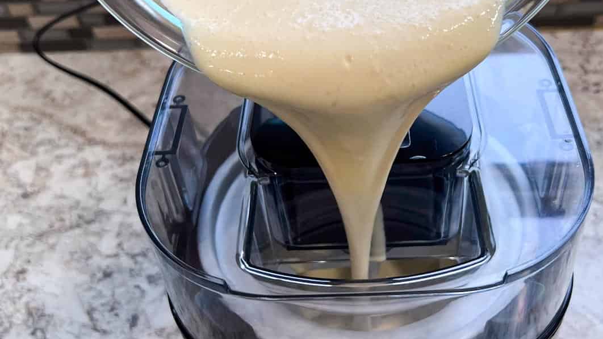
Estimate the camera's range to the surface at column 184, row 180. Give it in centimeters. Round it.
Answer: 57 centimeters
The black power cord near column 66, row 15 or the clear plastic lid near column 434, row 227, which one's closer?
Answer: The clear plastic lid
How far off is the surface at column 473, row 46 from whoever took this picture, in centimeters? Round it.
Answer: 47 centimeters
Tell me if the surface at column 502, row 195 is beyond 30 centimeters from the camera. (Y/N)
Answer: Y
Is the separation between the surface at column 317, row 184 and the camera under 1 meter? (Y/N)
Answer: Y
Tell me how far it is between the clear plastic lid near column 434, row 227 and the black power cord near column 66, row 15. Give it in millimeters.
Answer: 326 millimeters
